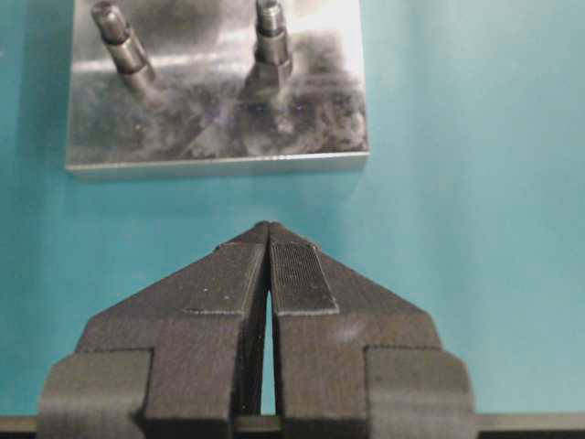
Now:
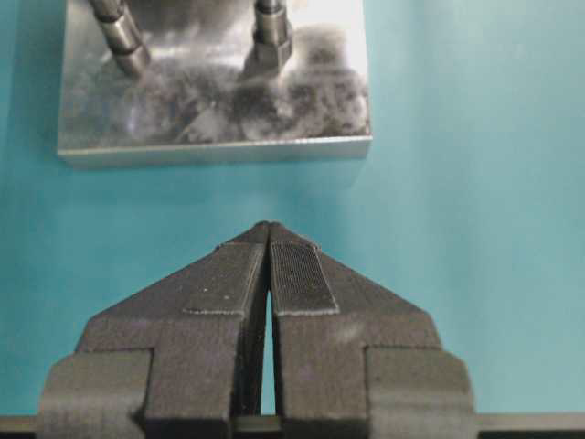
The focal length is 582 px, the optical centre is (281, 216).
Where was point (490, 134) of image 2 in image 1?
[483, 148]
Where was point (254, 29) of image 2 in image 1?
[255, 49]
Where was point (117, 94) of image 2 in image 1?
[123, 111]
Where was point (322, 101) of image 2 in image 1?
[321, 118]
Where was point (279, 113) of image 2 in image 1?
[279, 130]
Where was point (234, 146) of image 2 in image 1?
[236, 161]
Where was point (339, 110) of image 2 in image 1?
[338, 126]
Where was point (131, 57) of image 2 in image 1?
[136, 75]
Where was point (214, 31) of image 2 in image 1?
[216, 49]
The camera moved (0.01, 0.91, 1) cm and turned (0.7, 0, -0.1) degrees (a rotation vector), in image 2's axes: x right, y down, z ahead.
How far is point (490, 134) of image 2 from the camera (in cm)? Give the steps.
In image 1: (483, 148)
Lens distortion: small
With the camera's turn undone = (483, 148) rotated by (-0.7, 0, 0.1) degrees = (483, 156)
Shift in y = 156 - 134 = 22 px
Pixels from centre = 156 - 216 = -60 px
Depth = (focal length * move down - pixels from centre * move ahead) / shift = (582 * 0.91 - (-60) * 1) / 22 = (529.62 - (-60)) / 22 = 589.62 / 22 = 26.8 cm
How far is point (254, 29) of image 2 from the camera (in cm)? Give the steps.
In image 1: (255, 49)
Lens distortion: small
With the camera's turn undone = (255, 49) rotated by (-0.7, 0, 0.1) degrees = (255, 57)
Shift in y = 57 - 29 = 28 px
Pixels from centre = 57 - 216 = -159 px
Depth = (focal length * move down - pixels from centre * move ahead) / shift = (582 * 0.91 - (-159) * 1) / 28 = (529.62 - (-159)) / 28 = 688.62 / 28 = 24.6 cm
